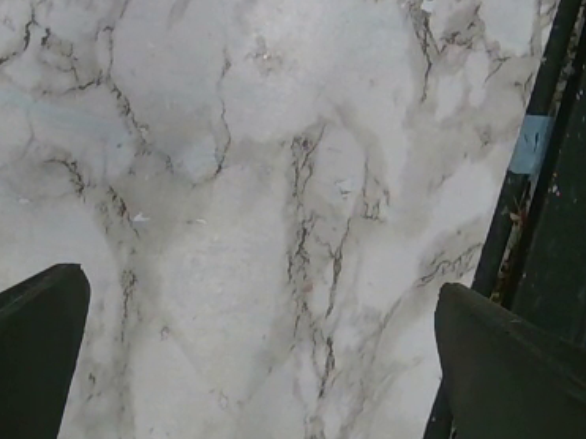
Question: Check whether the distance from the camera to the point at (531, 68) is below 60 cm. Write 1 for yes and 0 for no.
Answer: 1

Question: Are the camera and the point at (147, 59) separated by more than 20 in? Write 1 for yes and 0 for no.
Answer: 0

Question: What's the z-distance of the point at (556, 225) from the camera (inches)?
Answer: Looks like 13 in.

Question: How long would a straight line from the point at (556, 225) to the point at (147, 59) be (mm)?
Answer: That's roughly 234 mm.

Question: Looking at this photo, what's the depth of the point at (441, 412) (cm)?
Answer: Estimated at 33 cm.

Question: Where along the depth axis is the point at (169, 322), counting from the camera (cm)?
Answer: Close to 27 cm.

